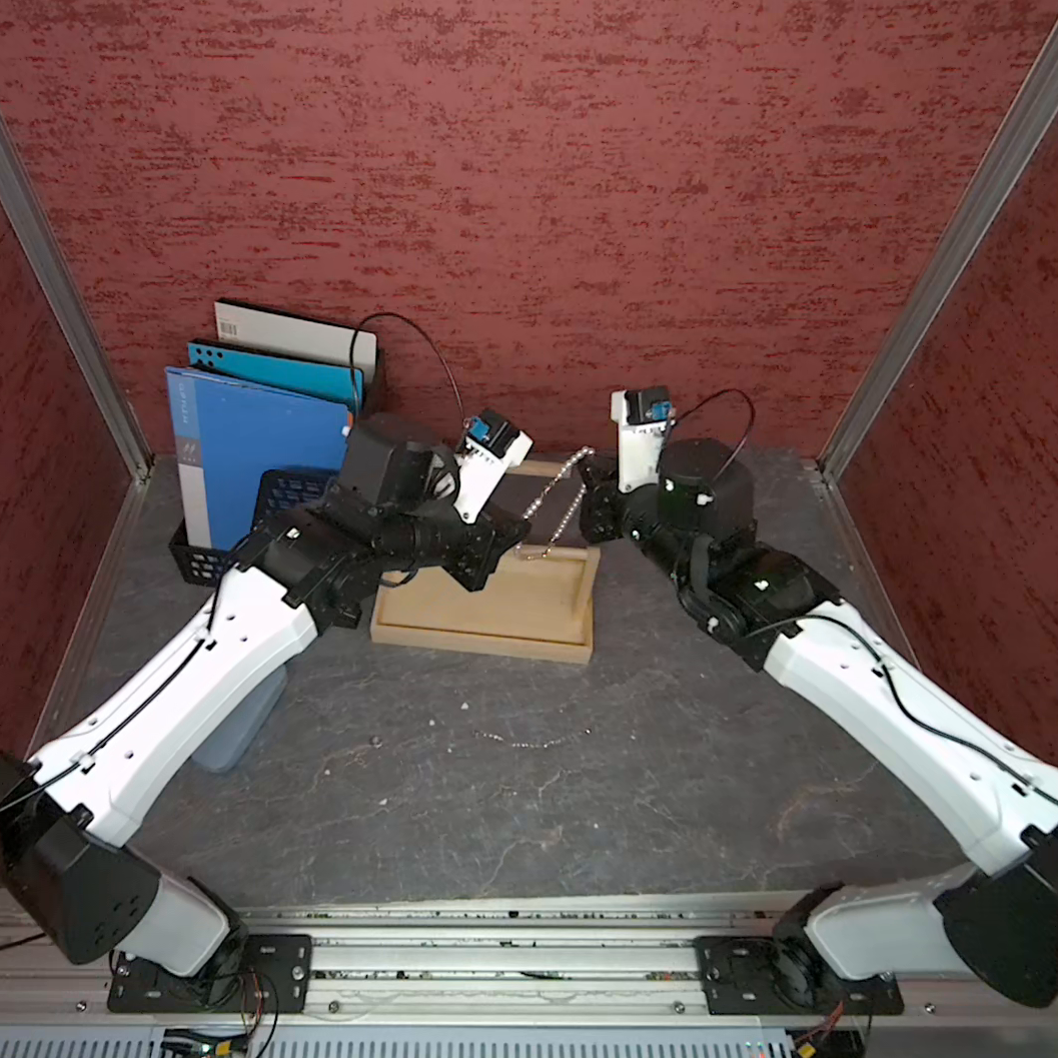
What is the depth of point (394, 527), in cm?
57.4
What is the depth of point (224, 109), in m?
0.834
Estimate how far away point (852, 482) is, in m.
1.241
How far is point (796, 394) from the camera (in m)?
1.173
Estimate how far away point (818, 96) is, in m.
0.824
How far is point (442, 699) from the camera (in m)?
0.959
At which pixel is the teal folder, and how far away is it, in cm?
(310, 379), 94.8 cm
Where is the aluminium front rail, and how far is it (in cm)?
(555, 1016), 74.7 cm
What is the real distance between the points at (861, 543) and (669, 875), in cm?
67.7
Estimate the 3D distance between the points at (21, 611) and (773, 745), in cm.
97.8
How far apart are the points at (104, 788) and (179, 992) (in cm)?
40.8
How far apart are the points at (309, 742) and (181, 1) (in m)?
0.844
